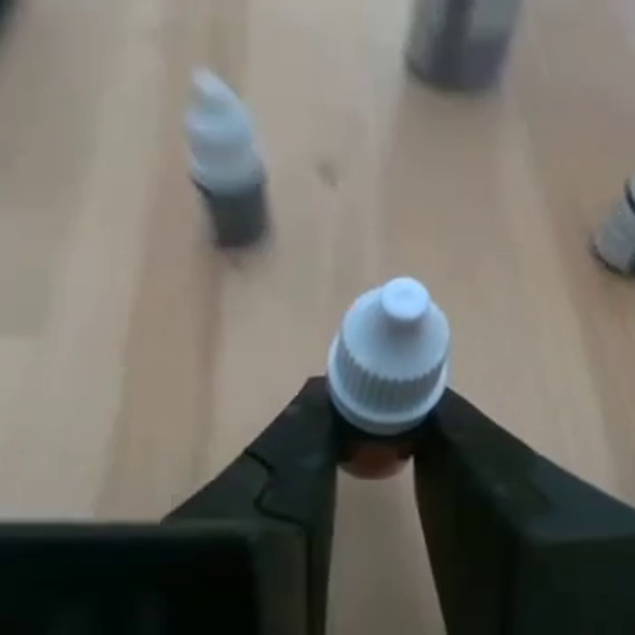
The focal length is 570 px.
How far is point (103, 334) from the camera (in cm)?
14.8
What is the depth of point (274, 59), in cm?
20.4
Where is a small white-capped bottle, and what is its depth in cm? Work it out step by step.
Location: (226, 166)
Edges: (191, 165), (255, 148)
Span in the image = sqrt((255 - 191)**2 + (165 - 148)**2) = 66 px
Physical span ~ 1.6 cm
Depth = focal length * physical span / span in the image = 570 * 1.6 / 66 = 13.8 cm
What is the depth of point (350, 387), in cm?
8.2
